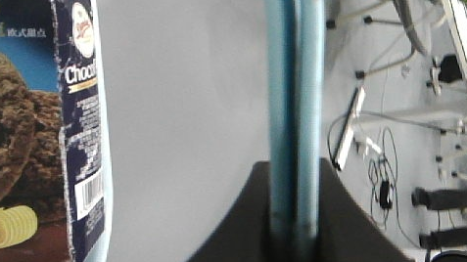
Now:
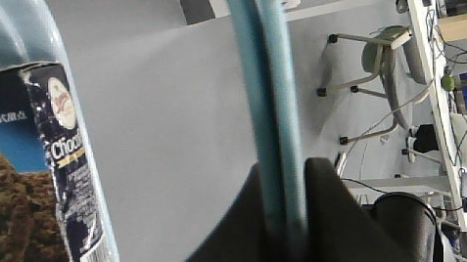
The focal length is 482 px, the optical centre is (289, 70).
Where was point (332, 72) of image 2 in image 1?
[341, 3]
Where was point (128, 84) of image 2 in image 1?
[99, 19]
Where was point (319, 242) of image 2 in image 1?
on the gripper
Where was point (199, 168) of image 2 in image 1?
[196, 108]
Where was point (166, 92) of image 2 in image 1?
[147, 27]
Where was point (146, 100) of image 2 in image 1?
[123, 36]
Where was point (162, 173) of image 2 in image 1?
[152, 114]
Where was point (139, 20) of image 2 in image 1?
out of view
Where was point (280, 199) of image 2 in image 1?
on the gripper
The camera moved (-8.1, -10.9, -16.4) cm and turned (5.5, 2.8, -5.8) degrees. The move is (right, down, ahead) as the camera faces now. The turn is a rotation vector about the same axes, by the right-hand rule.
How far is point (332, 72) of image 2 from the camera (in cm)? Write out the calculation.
Same point in image 1: (341, 3)
Lens distortion: small
Corrected for the turn = (341, 3) rotated by (-5.5, -2.8, 5.8) degrees = (321, 54)
Parallax in y = 54 - 72 = -18 px
Pixels from centre = 54 - 70 = -16 px
Depth = (focal length * move down - pixels from centre * move ahead) / parallax = (482 * (-10.9) - (-16) * (-16.4)) / (-18) = (-5253.8 - 262.4) / (-18) = -5516.2 / (-18) = 306.5 cm
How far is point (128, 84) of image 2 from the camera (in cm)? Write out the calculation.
Same point in image 1: (99, 19)
Lens distortion: small
Corrected for the turn = (99, 19) rotated by (-5.5, -2.8, 5.8) degrees = (77, 44)
Parallax in x = 77 - 128 = -51 px
Pixels from centre = 77 - 289 = -212 px
Depth = (focal length * move right - pixels from centre * move ahead) / parallax = (482 * (-8.1) - (-212) * (-16.4)) / (-51) = (-3904.2 - 3476.8) / (-51) = -7381 / (-51) = 144.7 cm
